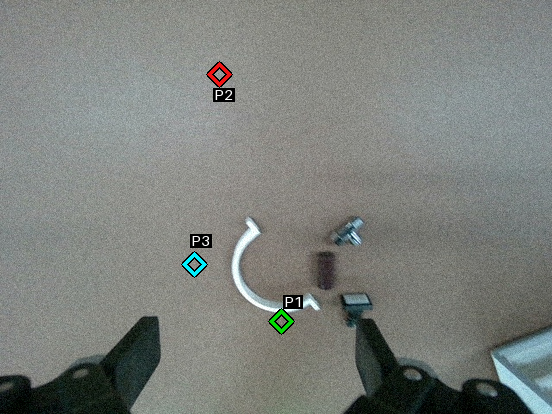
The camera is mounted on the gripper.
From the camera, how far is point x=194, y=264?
0.581 meters.
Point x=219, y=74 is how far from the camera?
0.518 meters.
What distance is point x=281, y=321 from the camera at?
0.609 meters.
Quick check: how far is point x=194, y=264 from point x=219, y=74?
0.316 meters.
